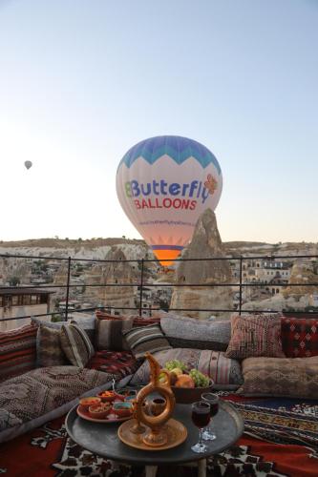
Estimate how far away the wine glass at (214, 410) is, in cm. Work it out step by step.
Edges: (209, 392), (211, 440)
Real size ≈ 19.0 cm
Size in pixels = sqrt((211 - 209)^2 + (440 - 392)^2) = 48 px
Focal length ≈ 390 px
Distance = focal length * real size / size in pixels = 390 * 19.0 / 48 = 154.4 cm
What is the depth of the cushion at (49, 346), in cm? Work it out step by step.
Edges: (45, 325), (45, 367)
Real size ≈ 31.8 cm
Size in pixels = 367 - 325 = 42 px
Distance = focal length * real size / size in pixels = 390 * 31.8 / 42 = 295.3 cm
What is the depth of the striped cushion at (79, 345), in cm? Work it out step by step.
Edges: (65, 323), (85, 366)
Real size ≈ 37.8 cm
Size in pixels = sqrt((85 - 65)^2 + (366 - 323)^2) = 47 px
Distance = focal length * real size / size in pixels = 390 * 37.8 / 47 = 313.7 cm
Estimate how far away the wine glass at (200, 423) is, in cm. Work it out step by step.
Edges: (201, 400), (200, 454)
Real size ≈ 19.5 cm
Size in pixels = sqrt((201 - 200)^2 + (454 - 400)^2) = 54 px
Distance = focal length * real size / size in pixels = 390 * 19.5 / 54 = 140.8 cm
